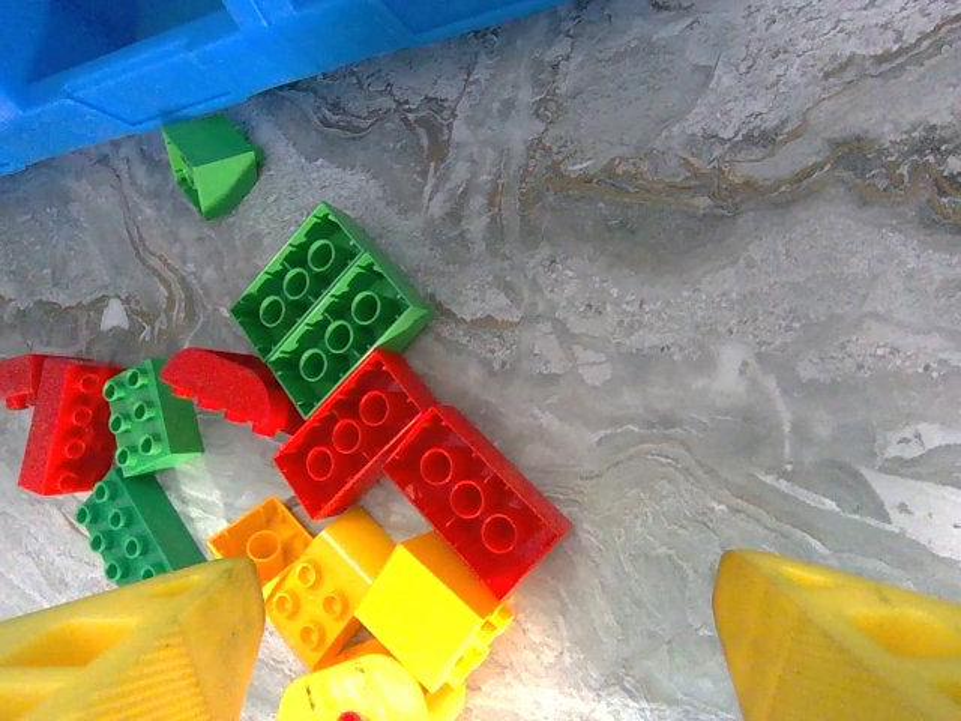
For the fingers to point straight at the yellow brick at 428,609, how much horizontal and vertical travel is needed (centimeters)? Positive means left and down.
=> [1.9, 8.4]
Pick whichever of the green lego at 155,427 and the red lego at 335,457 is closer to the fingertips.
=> red lego
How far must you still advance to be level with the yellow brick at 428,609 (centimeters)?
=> 7.0
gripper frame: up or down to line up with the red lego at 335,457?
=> down
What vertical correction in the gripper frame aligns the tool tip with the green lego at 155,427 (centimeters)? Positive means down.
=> 6.8
